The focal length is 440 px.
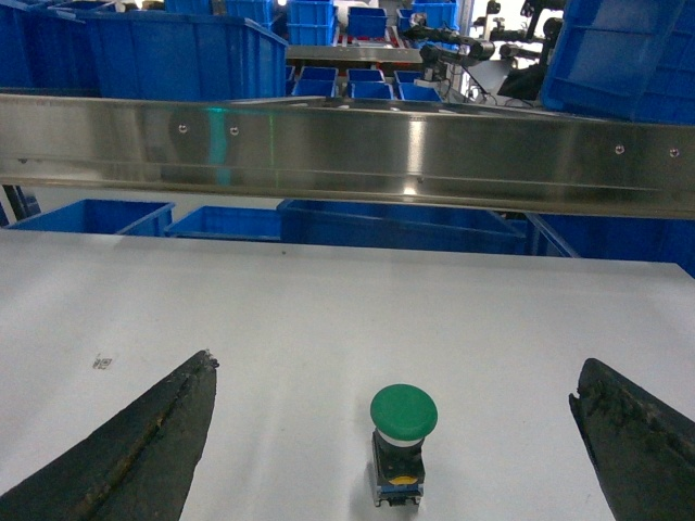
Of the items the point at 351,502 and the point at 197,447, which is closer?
the point at 197,447

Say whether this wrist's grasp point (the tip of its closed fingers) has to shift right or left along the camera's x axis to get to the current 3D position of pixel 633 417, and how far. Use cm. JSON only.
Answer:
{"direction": "right", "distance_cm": 4.3}

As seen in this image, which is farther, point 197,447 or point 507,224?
point 507,224

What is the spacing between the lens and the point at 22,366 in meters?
0.371

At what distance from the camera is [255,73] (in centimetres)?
98.4

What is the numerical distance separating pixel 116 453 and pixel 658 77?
673 mm

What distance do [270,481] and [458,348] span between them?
204 mm

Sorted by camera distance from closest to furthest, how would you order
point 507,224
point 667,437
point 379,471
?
point 667,437 < point 379,471 < point 507,224

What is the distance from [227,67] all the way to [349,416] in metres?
0.837

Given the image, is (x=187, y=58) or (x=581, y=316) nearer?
(x=581, y=316)

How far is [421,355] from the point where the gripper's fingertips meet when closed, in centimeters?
30.5

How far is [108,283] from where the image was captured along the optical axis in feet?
1.575

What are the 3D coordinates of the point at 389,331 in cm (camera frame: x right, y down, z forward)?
(3.4, 6.1, 42.5)

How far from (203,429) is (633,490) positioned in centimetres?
8.5

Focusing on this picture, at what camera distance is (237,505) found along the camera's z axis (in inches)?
10.78

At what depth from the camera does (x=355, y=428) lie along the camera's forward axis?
1.072 ft

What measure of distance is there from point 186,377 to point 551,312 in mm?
447

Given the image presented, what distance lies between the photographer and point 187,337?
409mm

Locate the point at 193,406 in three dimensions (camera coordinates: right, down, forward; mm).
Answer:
(-32, 27, 86)

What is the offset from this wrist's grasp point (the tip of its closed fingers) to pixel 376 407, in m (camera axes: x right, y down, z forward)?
(0.003, 0.055, 0.143)

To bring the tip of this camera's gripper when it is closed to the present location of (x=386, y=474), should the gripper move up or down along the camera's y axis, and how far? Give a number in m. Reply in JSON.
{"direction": "down", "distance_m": 0.096}

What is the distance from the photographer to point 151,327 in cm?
42.0

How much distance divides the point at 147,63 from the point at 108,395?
824 mm

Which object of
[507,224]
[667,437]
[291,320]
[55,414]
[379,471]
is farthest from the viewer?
[507,224]

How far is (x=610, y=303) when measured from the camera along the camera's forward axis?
480mm

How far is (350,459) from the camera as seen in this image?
0.995ft

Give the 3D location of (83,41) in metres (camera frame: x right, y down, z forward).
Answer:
(-0.603, -0.508, 0.967)
